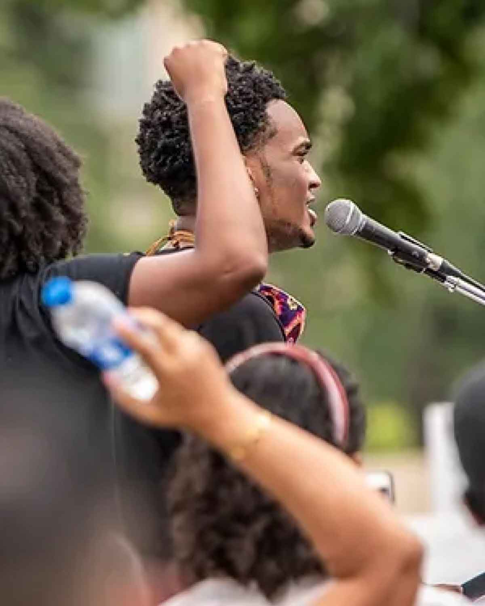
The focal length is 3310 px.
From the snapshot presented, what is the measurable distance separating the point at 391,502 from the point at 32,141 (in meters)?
1.66

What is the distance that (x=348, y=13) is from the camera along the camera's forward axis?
77.8 ft

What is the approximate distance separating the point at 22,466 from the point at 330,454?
4.45ft

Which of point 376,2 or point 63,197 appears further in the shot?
point 376,2

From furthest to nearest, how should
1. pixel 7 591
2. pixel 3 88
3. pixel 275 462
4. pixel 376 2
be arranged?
pixel 3 88 → pixel 376 2 → pixel 7 591 → pixel 275 462

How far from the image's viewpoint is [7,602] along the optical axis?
5508mm

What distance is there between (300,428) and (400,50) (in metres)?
18.7

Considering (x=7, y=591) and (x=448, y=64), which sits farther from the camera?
(x=448, y=64)

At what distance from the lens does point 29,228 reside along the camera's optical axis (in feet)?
19.0

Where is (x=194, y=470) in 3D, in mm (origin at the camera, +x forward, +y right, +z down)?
(4652, -67, 236)

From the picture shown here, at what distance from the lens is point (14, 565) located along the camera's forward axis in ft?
18.0

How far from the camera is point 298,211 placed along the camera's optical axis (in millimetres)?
6629

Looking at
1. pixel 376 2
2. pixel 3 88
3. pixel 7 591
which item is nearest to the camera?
pixel 7 591

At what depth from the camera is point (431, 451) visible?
21.9 meters

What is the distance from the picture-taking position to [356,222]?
6363 millimetres

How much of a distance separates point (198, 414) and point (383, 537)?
292 mm

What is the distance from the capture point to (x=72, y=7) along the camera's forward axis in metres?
25.2

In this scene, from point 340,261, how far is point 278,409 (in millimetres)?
30108

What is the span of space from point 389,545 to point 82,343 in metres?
0.47

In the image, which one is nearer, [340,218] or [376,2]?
[340,218]

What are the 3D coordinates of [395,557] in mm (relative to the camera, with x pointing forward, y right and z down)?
(4273, 198, 329)

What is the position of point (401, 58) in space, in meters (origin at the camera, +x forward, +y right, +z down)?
(23.23, 1.11, -1.72)

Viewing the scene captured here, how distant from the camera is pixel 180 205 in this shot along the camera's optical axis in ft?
21.9
